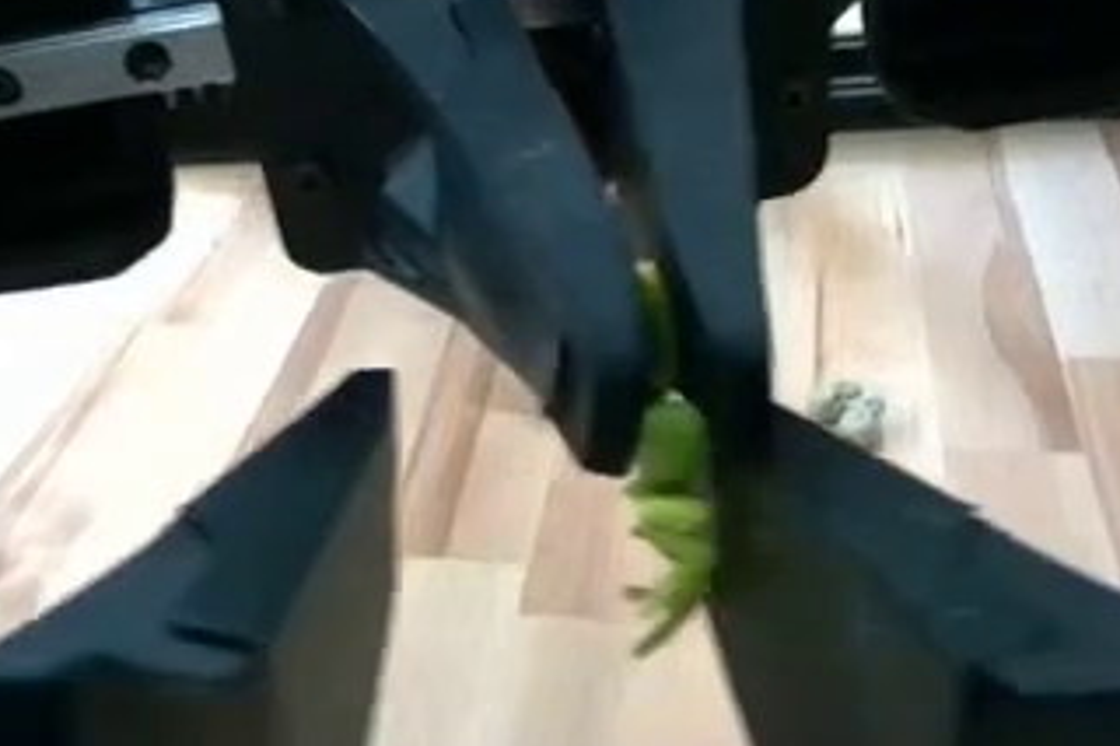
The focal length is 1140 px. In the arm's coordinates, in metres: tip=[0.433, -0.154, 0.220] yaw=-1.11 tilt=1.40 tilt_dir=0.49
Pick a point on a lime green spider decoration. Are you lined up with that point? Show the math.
Lime green spider decoration: at (673, 502)
Where the gripper would land if it went straight down: (545, 421)
Error right in the image ≈ 0.009 m
Error up in the image ≈ -0.016 m
Image right, in the arm's axes = (cos(yaw), sin(yaw)) = (cos(-1.11), sin(-1.11)) = (0.445, -0.896)
Image up, in the arm's axes = (-sin(yaw), cos(yaw)) = (0.896, 0.445)
Move = error right × image right + error up × image up = 0.009 × (0.445, -0.896) + (-0.016) × (0.896, 0.445) = (-0.010, -0.015) m
New position = tip + move = (0.433, -0.154) + (-0.010, -0.015) = (0.423, -0.169) m
Distance to move = √((-0.010)² + (-0.015)²) = 0.018 m
Lined up (within 0.02 m)? 0.018 < 0.02, so yes
